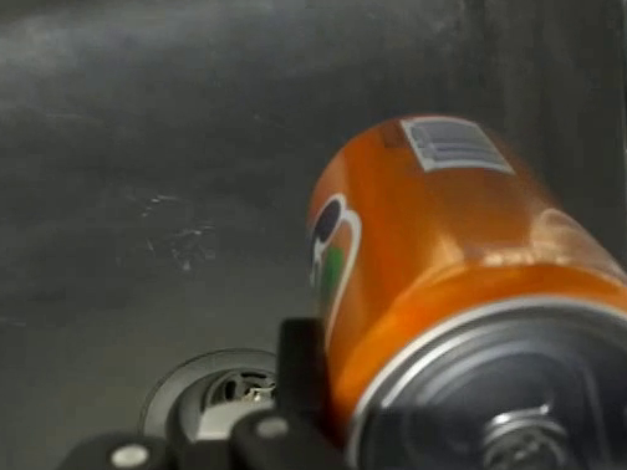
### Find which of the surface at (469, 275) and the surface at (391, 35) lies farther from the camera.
The surface at (391, 35)

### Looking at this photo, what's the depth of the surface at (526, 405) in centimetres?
13.6 centimeters

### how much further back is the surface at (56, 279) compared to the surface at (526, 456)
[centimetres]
31.5 centimeters

